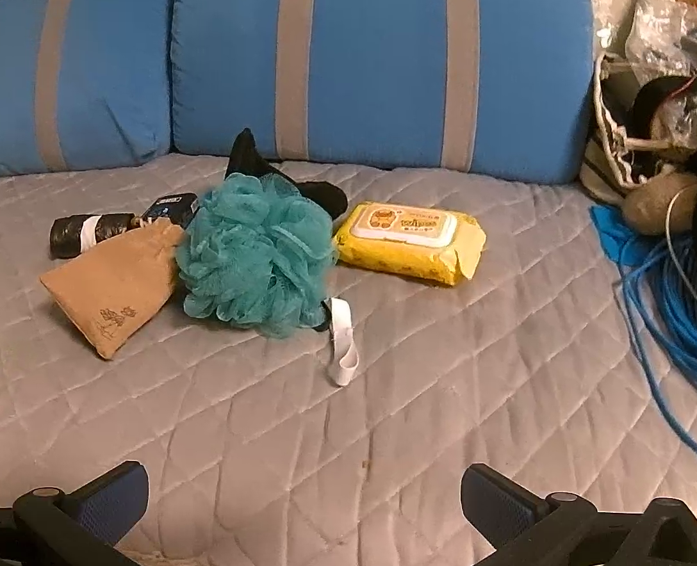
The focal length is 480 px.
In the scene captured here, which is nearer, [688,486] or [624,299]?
[688,486]

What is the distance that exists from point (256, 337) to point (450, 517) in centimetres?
20.8

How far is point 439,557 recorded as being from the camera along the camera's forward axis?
247mm

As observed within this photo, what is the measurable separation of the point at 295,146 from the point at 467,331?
37.2 centimetres

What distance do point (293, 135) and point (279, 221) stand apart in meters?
0.292

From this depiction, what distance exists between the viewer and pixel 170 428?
12.08 inches

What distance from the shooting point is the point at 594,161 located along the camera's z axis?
1.897ft

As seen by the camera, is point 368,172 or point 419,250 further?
point 368,172

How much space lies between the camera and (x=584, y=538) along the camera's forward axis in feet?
0.238

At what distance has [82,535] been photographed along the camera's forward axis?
2.47 inches

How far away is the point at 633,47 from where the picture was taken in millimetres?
511

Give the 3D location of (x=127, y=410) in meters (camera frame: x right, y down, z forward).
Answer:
(-0.163, 0.091, 0.317)

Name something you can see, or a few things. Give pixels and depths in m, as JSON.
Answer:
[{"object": "yellow wipes pack", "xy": [409, 232], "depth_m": 0.436}, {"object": "white strap", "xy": [343, 340], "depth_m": 0.376}, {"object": "teal bath pouf", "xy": [261, 254], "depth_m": 0.349}, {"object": "tan cloth pouch", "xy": [116, 290], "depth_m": 0.361}]

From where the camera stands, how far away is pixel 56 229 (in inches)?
17.70

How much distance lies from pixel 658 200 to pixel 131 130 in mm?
701

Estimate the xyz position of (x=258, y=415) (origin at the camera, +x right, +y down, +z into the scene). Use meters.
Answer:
(-0.062, 0.091, 0.320)

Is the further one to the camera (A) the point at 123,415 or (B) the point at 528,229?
(B) the point at 528,229

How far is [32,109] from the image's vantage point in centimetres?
59.3
